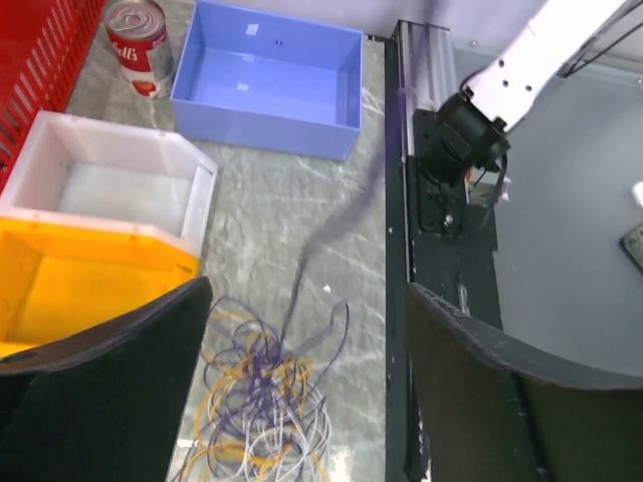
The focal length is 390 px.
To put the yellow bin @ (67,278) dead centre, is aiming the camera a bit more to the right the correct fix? No
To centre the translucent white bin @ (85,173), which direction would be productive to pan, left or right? Left
